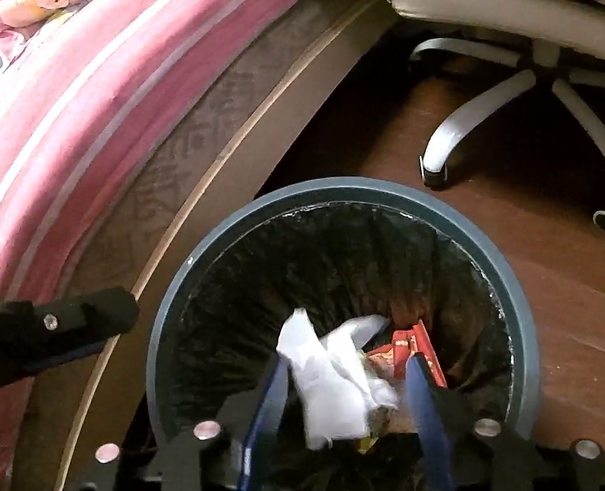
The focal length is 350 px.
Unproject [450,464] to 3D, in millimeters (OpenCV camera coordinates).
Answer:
(31, 48, 59)

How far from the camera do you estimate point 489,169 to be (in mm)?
546

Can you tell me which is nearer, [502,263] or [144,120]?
[502,263]

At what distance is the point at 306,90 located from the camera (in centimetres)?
46.8

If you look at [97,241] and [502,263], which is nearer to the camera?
[502,263]

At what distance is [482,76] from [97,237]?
0.814 meters

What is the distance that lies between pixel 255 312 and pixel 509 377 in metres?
0.233

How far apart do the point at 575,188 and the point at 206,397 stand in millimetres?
645

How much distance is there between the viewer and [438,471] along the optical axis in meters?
0.065

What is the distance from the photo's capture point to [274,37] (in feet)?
1.314

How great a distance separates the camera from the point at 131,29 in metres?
0.269

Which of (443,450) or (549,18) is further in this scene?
(549,18)

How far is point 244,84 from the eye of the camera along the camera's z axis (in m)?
0.393

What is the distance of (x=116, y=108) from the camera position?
10.72 inches

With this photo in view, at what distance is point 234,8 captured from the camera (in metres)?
0.327

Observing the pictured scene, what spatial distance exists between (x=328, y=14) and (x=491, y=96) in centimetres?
29.3

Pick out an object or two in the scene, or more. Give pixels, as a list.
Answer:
- crumpled white tissue [334, 380]

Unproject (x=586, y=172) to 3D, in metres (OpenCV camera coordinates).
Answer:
(0.516, -0.155, 0.469)
